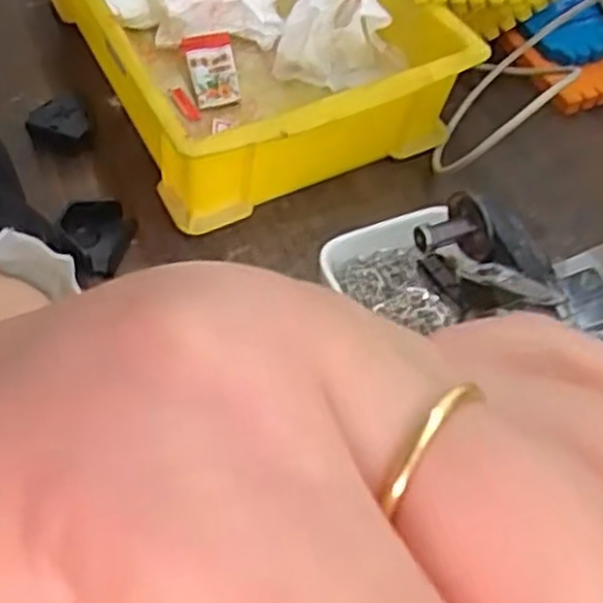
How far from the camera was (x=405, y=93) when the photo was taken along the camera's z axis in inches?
15.65

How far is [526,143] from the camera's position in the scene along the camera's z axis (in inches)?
18.84

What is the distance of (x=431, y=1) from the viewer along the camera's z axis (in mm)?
432

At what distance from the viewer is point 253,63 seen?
49.2 cm

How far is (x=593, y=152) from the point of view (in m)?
0.48

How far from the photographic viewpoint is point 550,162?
18.68 inches
